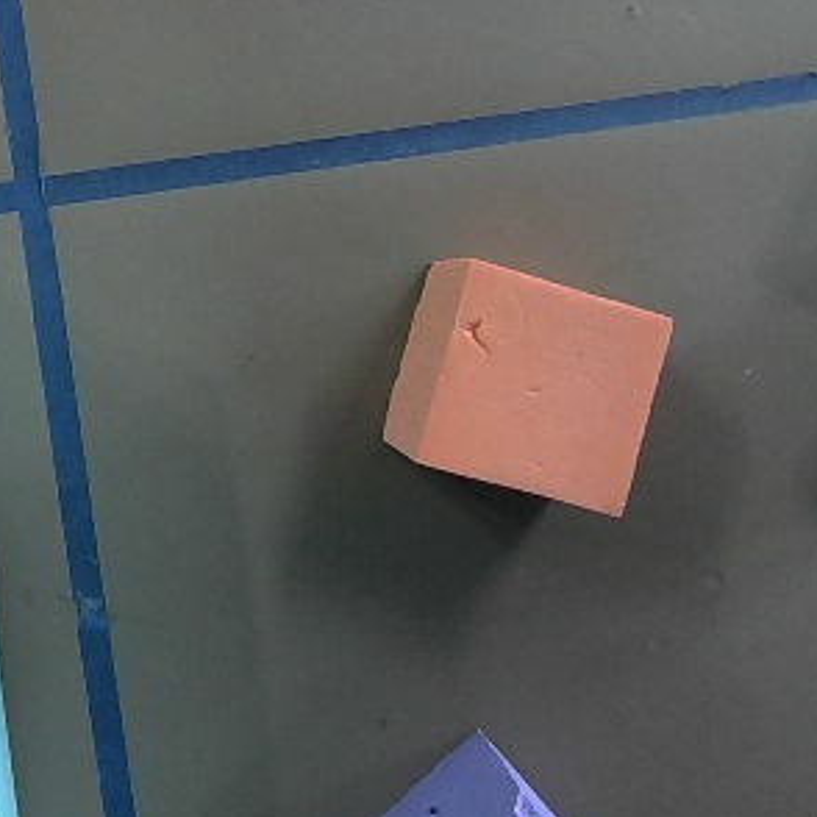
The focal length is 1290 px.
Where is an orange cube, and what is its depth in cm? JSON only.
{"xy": [526, 379], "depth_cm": 36.8}
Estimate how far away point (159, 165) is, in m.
0.419
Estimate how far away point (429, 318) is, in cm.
40.2
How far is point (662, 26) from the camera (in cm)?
43.5
